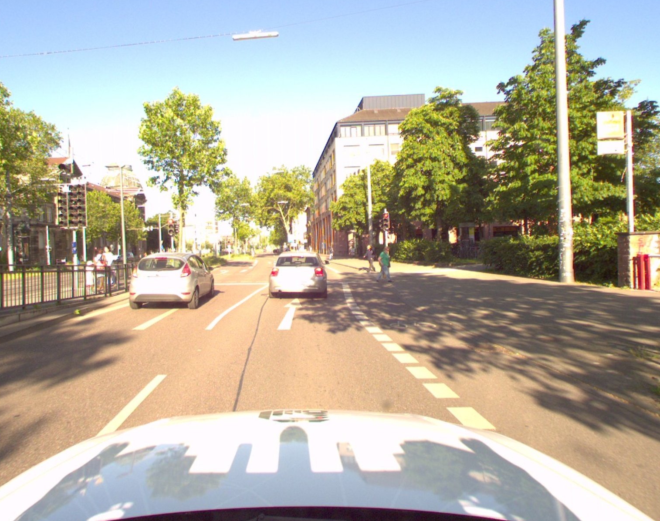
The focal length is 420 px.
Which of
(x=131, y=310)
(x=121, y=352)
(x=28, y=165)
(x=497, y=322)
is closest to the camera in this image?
(x=121, y=352)

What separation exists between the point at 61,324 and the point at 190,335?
122 inches

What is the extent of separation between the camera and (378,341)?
7.17 meters

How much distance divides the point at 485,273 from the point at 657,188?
16.8 m

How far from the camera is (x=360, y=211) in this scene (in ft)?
143

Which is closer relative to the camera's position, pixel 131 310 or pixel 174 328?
pixel 174 328

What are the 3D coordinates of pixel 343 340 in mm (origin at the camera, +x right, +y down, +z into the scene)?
(188, 1325, 7225)

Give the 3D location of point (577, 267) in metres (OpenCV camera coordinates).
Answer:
(9.01, 0.22, 16.72)

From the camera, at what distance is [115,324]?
825cm

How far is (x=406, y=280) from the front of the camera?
1845 cm

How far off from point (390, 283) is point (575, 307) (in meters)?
8.27

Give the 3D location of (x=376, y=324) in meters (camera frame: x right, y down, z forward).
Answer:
(0.87, 1.26, 8.65)

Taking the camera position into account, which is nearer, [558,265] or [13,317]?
[13,317]

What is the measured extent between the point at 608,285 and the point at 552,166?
6.73 metres

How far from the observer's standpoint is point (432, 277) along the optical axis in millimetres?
19145

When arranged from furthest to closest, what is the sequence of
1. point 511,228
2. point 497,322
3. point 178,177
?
point 511,228
point 178,177
point 497,322

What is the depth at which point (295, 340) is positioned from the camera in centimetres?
728

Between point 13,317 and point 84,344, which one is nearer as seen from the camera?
point 84,344

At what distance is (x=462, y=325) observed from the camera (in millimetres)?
8393

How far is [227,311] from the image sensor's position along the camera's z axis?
33.5ft

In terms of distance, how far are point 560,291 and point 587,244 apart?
3358mm

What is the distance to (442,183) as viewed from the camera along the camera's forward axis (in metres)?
27.9

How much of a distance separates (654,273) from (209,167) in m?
20.8
